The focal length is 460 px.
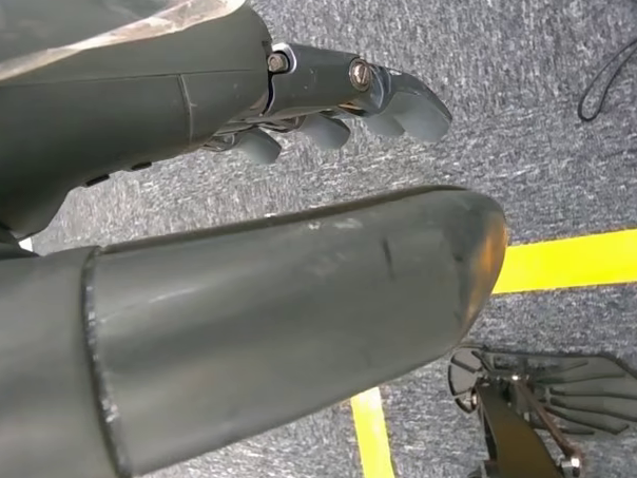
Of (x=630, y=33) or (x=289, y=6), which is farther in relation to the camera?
(x=289, y=6)

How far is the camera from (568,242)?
542mm

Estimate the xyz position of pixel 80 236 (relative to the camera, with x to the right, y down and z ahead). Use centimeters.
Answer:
(-63.2, -0.5, 122.1)

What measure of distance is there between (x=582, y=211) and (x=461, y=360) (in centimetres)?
25.3

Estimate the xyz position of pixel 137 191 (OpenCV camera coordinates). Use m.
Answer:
(-0.414, -0.108, 1.053)

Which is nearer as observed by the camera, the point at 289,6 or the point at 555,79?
the point at 555,79

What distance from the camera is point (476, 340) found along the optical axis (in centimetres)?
62.4

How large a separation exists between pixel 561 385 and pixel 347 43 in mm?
555

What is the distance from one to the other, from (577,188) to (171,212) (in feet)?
2.54

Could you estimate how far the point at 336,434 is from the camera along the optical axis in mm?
790

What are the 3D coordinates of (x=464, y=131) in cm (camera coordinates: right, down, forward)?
(19.2, -14.1, 59.7)

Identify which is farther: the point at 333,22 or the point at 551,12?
the point at 333,22

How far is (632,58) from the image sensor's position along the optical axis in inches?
19.02

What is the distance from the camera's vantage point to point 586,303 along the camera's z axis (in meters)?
0.54

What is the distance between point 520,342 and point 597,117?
28.9 centimetres

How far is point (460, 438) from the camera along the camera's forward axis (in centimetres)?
66.3

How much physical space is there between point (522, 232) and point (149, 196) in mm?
790

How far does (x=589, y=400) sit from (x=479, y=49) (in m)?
0.45

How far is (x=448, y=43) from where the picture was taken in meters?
0.59

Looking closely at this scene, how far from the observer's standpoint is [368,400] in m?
0.74

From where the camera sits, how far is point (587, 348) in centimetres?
54.5
